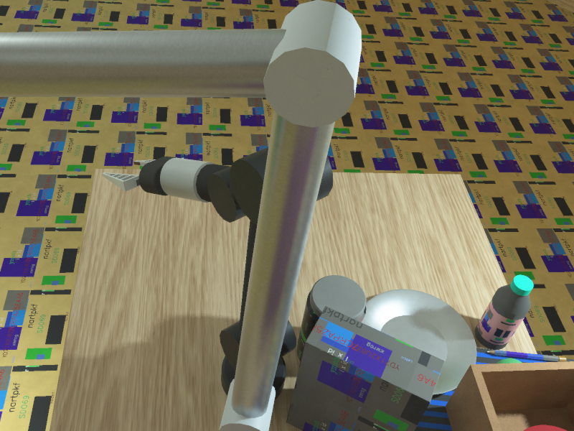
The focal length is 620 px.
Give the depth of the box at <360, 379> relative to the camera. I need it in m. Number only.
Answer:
0.737
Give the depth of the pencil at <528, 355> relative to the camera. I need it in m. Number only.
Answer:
1.005
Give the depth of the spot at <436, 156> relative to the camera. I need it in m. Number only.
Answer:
2.410
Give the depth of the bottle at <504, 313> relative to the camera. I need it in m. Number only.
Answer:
0.953
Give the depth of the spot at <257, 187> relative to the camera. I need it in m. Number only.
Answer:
0.604
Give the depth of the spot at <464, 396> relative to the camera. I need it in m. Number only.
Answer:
0.868
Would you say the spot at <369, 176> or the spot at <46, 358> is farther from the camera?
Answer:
spot at <46, 358>
